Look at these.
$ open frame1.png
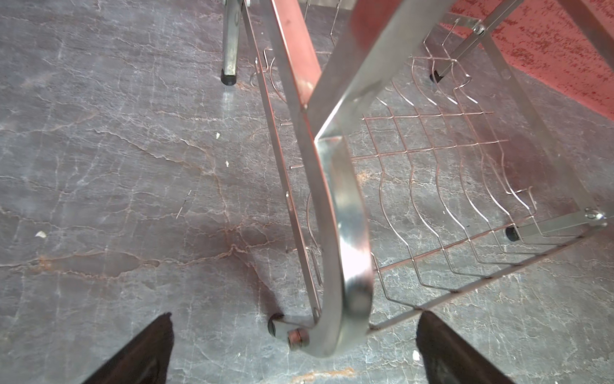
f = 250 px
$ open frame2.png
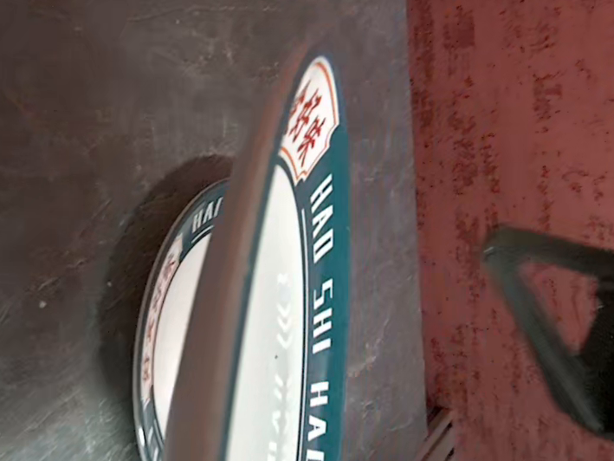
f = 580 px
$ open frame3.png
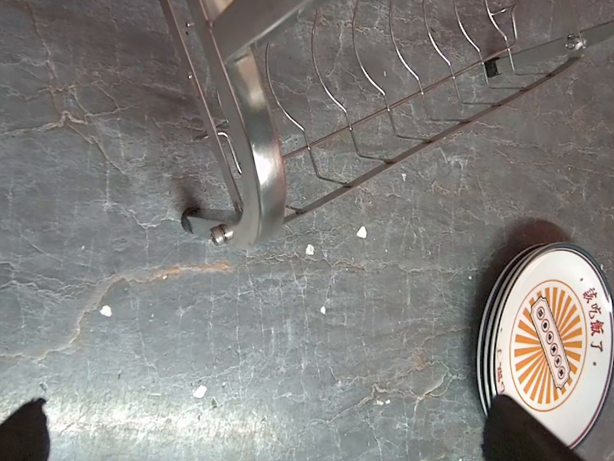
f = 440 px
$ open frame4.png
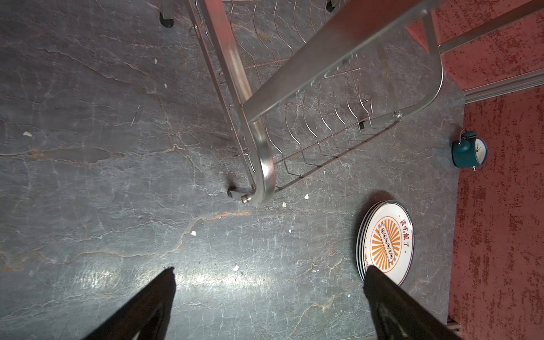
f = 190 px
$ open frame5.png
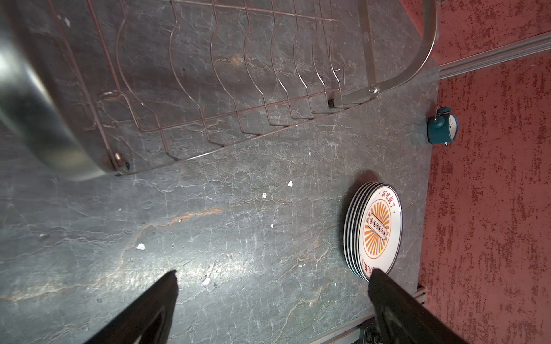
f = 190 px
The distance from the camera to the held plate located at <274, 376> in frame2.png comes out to 0.19 metres.
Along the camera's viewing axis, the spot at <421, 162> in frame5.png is 0.60 metres out.
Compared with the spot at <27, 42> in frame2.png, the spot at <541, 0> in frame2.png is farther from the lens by 0.43 metres.
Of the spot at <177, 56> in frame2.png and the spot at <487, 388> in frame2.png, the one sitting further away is the spot at <487, 388> in frame2.png.
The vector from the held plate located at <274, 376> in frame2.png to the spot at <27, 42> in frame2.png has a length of 0.15 metres.
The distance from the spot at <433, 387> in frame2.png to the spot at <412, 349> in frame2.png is 0.14 metres.
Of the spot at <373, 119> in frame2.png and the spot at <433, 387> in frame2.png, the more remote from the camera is the spot at <433, 387> in frame2.png.
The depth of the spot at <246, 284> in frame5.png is 0.25 metres.
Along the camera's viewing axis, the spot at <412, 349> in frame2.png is 0.62 metres out.
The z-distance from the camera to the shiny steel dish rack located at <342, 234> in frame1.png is 0.07 metres.
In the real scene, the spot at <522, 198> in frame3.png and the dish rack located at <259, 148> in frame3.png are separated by 0.38 metres, point to point.
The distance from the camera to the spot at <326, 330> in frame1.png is 0.09 metres.
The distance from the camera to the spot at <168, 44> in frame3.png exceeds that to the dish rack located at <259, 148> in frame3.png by 0.12 metres.
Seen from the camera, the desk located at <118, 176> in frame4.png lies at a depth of 0.22 metres.
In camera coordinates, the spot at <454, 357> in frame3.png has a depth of 0.41 metres.
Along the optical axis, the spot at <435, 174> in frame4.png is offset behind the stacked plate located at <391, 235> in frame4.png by 0.14 metres.
